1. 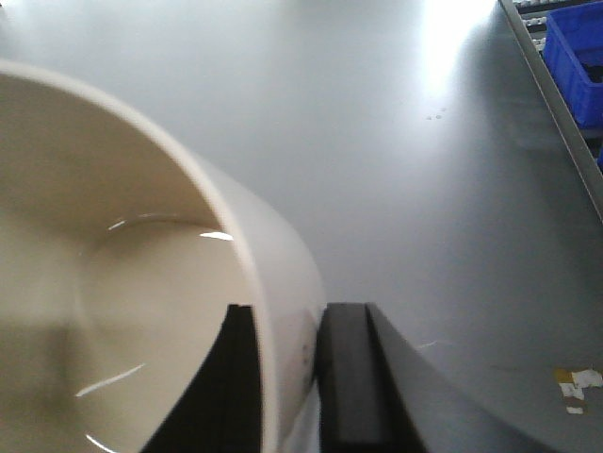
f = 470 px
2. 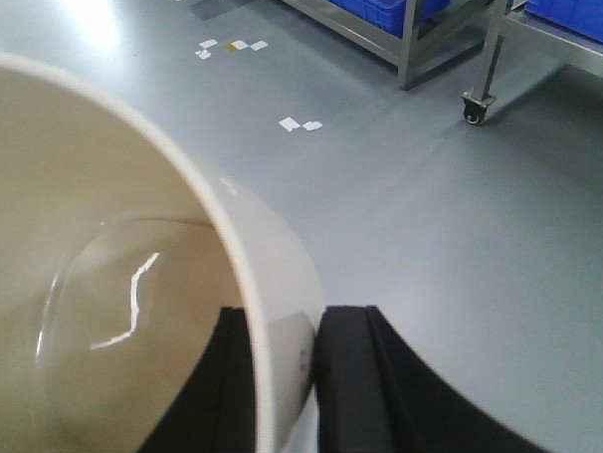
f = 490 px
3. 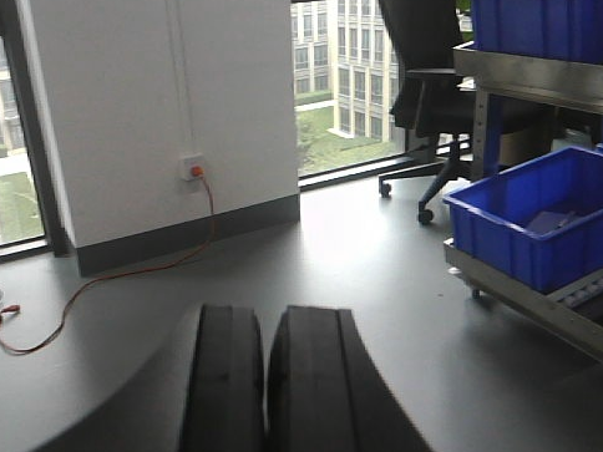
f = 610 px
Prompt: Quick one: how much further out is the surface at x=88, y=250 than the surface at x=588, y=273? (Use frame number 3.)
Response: ~0.56 metres.

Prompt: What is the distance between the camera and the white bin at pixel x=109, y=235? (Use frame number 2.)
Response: ~0.20 metres.

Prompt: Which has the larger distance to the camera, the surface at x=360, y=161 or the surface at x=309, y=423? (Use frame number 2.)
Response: The surface at x=360, y=161.

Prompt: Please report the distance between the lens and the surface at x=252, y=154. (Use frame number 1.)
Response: ~1.61 metres.

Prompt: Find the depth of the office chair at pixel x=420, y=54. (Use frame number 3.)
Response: ~2.49 metres.

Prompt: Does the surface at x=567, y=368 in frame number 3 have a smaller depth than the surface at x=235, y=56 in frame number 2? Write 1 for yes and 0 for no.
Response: 1

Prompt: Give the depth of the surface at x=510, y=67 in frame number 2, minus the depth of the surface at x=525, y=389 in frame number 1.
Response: 0.71 metres.

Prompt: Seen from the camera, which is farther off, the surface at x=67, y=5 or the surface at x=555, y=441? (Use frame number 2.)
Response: The surface at x=67, y=5.

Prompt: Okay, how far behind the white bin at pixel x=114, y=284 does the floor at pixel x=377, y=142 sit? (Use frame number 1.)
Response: ~1.42 metres.

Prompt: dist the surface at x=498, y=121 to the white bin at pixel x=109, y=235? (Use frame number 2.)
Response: ~1.57 metres.

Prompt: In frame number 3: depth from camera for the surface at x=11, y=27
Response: ~1.99 metres.

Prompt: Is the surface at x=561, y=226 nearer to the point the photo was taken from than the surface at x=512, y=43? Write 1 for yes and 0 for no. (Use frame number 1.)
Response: 1

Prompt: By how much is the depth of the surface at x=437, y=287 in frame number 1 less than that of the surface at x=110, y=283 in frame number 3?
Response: 0.84 metres.

